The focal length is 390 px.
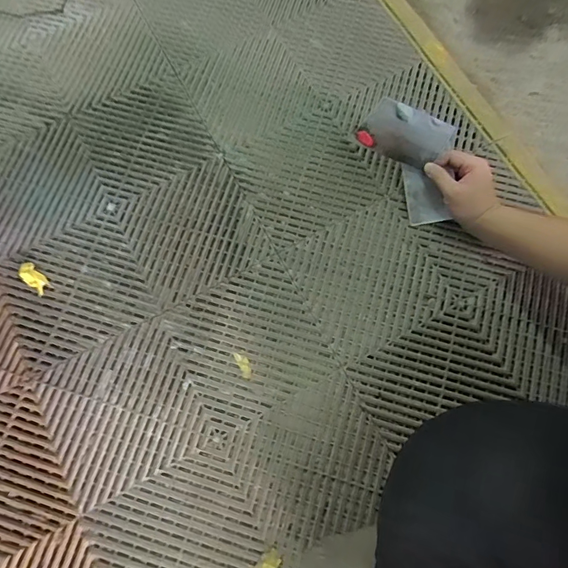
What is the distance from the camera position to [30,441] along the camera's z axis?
0.553 meters

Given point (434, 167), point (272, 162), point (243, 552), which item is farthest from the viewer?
point (272, 162)

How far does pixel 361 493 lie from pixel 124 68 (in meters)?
0.809

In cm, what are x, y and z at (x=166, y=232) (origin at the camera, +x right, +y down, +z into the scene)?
(-19.2, -8.3, 63.7)

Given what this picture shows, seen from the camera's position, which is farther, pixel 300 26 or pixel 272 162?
pixel 300 26

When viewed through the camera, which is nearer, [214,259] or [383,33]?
[214,259]

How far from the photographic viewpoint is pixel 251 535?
0.519m

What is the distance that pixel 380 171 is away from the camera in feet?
2.126

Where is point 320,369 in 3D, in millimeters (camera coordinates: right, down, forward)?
(53, 126, 572)

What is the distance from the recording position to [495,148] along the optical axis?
0.640m

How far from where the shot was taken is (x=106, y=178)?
661 millimetres

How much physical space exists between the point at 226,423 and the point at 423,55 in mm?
701

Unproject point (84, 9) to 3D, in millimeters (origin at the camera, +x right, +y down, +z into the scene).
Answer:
(-386, -532, 763)

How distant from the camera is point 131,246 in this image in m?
0.630

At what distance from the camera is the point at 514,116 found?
0.656 meters

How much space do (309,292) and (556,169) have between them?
0.451 metres

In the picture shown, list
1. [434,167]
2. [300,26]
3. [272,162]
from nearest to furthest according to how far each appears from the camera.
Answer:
[434,167] < [272,162] < [300,26]

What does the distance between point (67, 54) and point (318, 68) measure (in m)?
0.466

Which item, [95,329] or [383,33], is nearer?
[95,329]

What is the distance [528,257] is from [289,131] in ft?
1.392

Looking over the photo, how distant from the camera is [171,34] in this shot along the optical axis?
743 mm

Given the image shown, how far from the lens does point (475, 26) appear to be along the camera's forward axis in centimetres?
69.3

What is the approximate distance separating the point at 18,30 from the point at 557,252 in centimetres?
98.1
